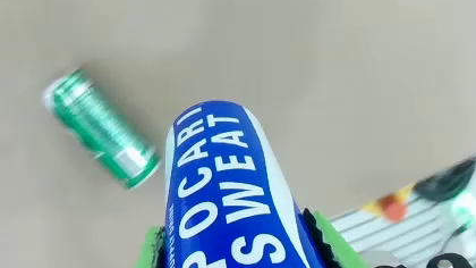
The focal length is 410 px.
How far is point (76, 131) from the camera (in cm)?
39.3
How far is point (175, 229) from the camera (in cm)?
12.3
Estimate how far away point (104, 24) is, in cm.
40.7
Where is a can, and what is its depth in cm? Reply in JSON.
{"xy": [73, 97], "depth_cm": 38.1}
